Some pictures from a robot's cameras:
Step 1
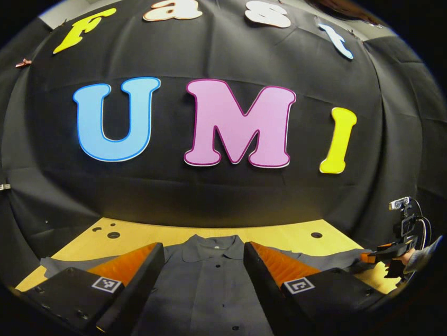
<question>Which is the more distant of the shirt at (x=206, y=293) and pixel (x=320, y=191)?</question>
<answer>pixel (x=320, y=191)</answer>
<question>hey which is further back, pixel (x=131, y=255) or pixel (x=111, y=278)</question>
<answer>pixel (x=131, y=255)</answer>
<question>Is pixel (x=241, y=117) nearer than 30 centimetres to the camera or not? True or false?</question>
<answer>false</answer>
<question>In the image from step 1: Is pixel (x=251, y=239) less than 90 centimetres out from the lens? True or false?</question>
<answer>true</answer>
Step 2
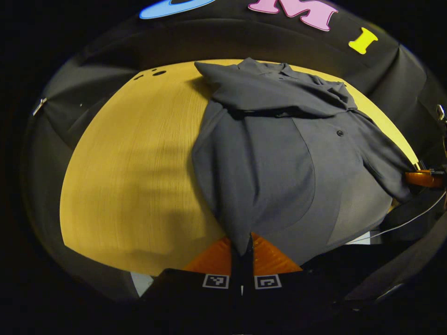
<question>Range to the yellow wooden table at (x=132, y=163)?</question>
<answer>~19.6 centimetres</answer>
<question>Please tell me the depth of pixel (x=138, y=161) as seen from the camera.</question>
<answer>~19.7 centimetres</answer>
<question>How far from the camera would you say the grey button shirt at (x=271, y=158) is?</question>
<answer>~18.2 centimetres</answer>
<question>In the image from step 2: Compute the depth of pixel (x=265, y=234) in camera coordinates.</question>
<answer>~13.4 centimetres</answer>
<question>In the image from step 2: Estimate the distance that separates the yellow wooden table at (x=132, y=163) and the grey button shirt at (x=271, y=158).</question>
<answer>~20.1 centimetres</answer>
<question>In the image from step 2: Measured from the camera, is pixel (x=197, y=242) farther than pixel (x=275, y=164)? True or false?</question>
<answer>false</answer>
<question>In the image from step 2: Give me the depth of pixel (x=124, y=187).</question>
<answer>~17.6 centimetres</answer>
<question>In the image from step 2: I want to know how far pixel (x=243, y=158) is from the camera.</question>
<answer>~18.0 centimetres</answer>
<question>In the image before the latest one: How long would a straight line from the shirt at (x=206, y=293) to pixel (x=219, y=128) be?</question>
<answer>~50.4 centimetres</answer>
